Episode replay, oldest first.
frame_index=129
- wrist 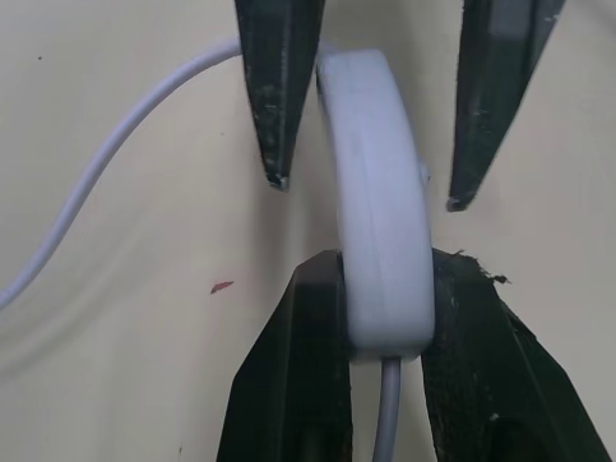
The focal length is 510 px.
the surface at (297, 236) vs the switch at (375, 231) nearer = switch at (375, 231)
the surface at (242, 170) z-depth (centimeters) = 18.0
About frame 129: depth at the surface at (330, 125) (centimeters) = 8.4
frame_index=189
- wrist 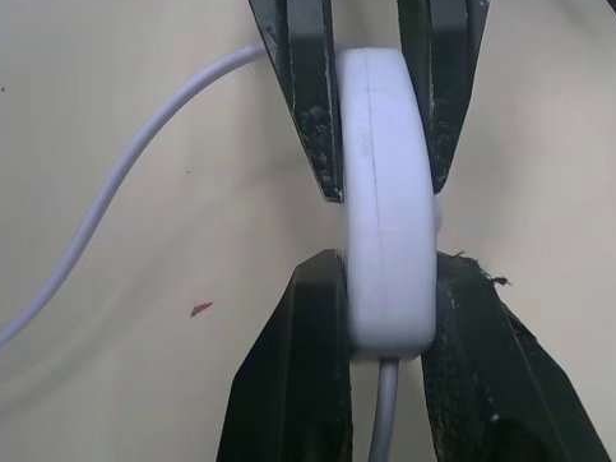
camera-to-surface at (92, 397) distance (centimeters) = 14.7
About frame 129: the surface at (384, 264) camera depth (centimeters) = 7.2
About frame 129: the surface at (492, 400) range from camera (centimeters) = 6.0
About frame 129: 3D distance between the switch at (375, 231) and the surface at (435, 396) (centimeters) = 2.9
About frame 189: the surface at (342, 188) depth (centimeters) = 8.8
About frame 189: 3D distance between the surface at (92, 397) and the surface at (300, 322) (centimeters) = 10.3
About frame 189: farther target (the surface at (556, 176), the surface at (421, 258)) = surface at (556, 176)
